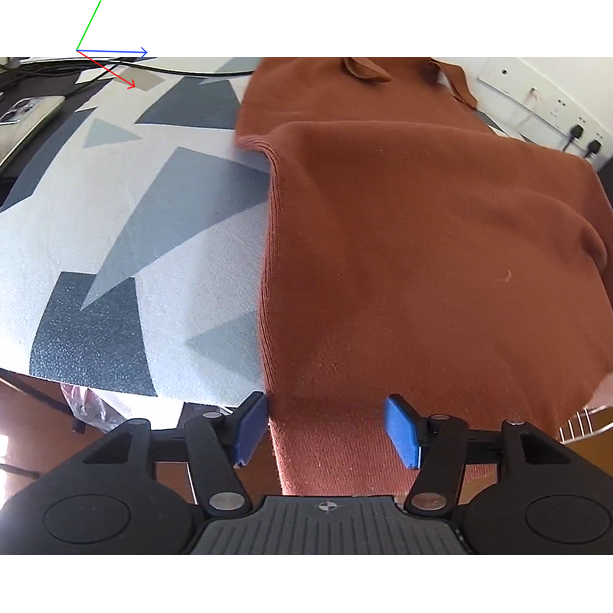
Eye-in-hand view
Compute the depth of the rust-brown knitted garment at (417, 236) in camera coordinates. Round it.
24 centimetres.
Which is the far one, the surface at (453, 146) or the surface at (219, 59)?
The surface at (219, 59).
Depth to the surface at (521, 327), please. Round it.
23 centimetres.
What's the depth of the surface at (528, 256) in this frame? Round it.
27 centimetres.
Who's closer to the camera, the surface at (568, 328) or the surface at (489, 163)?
The surface at (568, 328).
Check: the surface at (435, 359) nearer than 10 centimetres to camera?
No.
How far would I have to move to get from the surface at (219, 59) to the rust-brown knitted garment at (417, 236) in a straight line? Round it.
36 centimetres.
